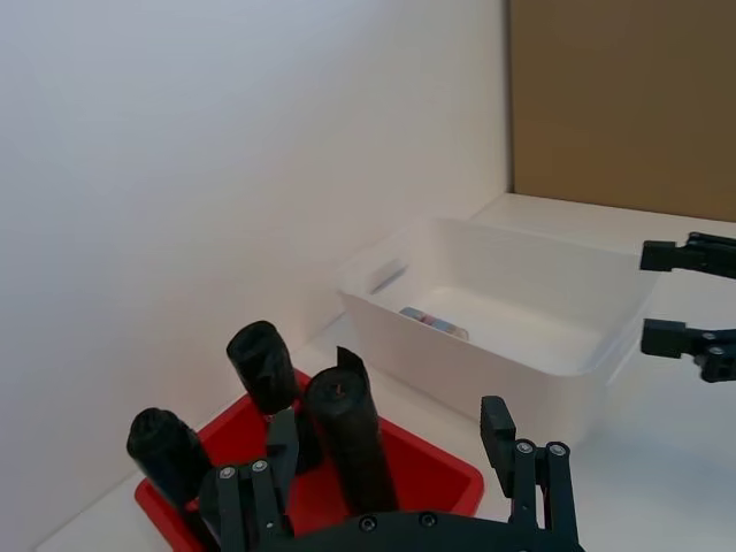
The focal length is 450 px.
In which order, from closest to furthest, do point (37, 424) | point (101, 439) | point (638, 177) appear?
point (37, 424), point (101, 439), point (638, 177)

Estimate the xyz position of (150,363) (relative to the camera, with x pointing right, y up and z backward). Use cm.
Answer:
(-22.7, -9.8, -46.5)

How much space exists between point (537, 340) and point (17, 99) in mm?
551

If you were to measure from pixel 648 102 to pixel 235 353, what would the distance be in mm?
679

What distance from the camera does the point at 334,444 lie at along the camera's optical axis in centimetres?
29.9

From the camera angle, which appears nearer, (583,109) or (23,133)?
(23,133)

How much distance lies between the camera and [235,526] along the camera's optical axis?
143 millimetres

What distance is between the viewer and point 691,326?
0.512 meters

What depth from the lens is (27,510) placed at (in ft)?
1.352

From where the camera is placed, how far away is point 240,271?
52.0 cm

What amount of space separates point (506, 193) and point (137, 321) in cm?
70.9

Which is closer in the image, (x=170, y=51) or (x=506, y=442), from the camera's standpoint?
(x=506, y=442)

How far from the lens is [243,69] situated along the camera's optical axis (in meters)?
0.465

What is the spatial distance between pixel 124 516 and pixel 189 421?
0.107 meters

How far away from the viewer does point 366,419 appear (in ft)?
0.989

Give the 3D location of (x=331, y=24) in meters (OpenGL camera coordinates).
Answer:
(-0.045, 0.288, -0.529)

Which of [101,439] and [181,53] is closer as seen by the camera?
[181,53]

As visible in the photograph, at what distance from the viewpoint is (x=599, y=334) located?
1.695 ft

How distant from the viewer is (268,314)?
56.3cm

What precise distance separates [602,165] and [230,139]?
60.3 cm

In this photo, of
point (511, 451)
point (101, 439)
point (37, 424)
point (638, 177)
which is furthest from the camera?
point (638, 177)

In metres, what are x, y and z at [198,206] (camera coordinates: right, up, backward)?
(-0.176, 0.065, -0.464)

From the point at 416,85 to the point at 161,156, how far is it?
38.5 cm
